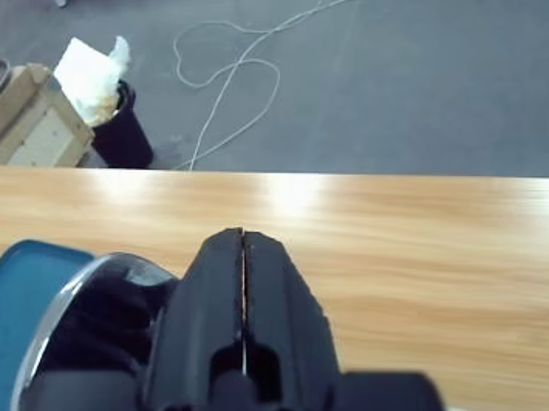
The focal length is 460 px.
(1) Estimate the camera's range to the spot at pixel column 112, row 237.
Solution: Its depth is about 584 mm.
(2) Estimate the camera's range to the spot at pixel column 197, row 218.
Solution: Its depth is about 572 mm.
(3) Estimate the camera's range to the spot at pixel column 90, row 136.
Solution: Its depth is about 1790 mm.
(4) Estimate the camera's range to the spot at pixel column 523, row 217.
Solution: Its depth is about 475 mm.
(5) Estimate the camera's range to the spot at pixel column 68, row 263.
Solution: Its depth is about 568 mm.
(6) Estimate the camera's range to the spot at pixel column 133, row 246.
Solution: Its depth is about 565 mm.
